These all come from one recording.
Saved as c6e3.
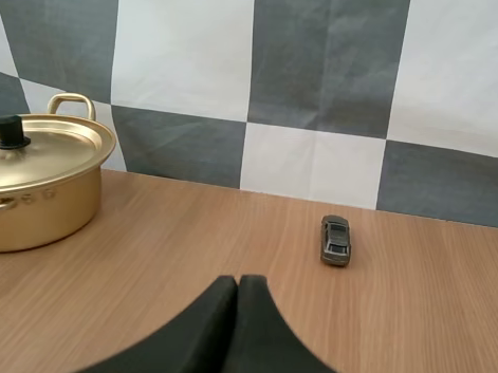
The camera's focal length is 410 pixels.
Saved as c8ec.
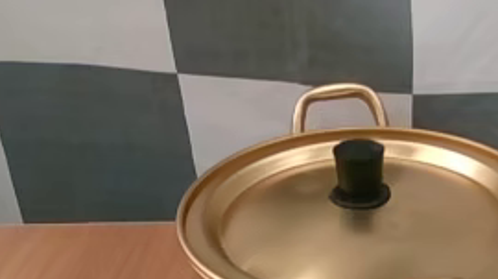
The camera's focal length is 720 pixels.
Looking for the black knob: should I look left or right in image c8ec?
Right.

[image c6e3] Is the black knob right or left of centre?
Left.

